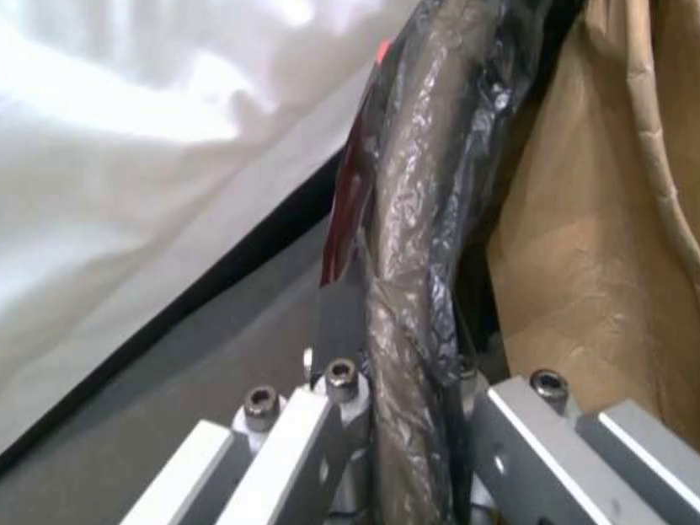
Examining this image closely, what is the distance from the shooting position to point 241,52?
0.27 meters

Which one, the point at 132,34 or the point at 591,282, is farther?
the point at 132,34

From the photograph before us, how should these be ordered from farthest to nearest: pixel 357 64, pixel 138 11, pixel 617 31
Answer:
1. pixel 357 64
2. pixel 138 11
3. pixel 617 31

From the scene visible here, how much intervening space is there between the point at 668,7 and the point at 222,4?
23.0 cm

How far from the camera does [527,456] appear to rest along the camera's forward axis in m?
0.08

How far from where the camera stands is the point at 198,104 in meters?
0.27

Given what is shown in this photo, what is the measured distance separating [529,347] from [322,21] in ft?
0.76

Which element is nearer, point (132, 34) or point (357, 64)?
point (132, 34)

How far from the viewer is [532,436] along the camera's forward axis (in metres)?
0.08

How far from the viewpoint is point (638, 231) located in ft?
0.47

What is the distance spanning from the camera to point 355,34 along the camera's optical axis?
331 mm

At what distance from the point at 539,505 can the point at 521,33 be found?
98 millimetres

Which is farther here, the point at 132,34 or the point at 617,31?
the point at 132,34

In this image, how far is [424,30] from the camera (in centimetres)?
12.0

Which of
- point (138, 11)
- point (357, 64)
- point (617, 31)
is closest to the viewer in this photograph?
point (617, 31)

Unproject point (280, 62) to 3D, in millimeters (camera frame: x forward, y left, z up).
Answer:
(293, 50, 108)

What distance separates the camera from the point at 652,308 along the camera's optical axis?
14.3 cm

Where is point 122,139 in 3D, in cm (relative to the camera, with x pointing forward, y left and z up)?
(24.9, 14.1, 5.7)

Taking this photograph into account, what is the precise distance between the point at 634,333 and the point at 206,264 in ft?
0.98

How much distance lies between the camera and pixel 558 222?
0.509 feet

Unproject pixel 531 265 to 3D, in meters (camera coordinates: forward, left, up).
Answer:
(0.161, -0.071, -0.001)

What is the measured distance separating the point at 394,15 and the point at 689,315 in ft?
0.93

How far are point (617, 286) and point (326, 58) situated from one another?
0.24 m
